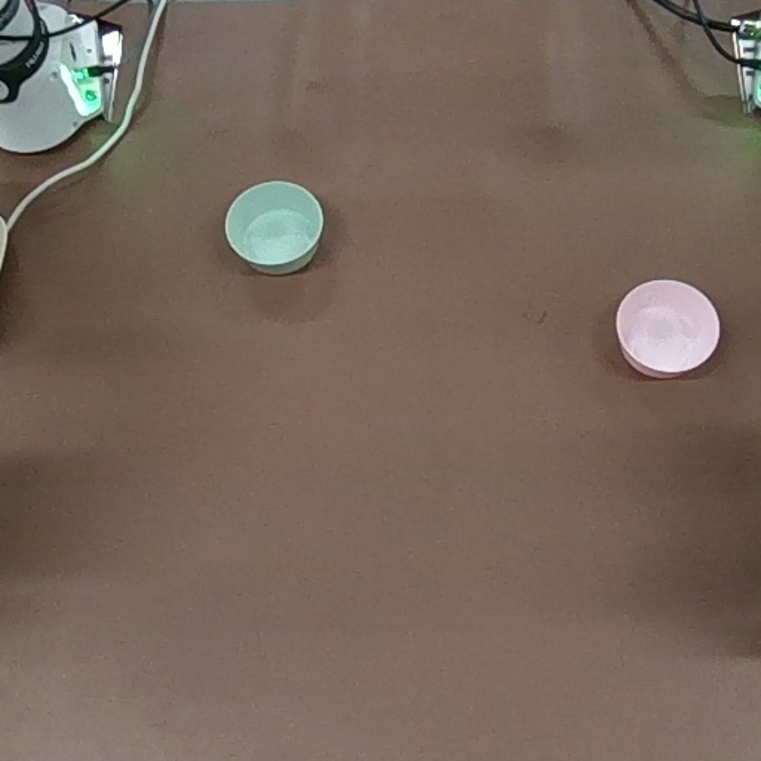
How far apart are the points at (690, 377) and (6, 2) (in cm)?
90.4
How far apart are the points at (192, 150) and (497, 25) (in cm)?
45.2
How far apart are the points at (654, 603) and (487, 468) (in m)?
0.240
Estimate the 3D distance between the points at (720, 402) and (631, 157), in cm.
35.9
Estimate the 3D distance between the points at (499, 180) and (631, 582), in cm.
54.2
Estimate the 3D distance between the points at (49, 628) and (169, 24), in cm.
84.7
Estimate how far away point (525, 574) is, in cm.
108.5
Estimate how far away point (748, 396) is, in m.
1.159
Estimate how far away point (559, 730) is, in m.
1.025
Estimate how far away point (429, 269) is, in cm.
123.2
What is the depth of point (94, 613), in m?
1.084
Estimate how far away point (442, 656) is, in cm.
105.7
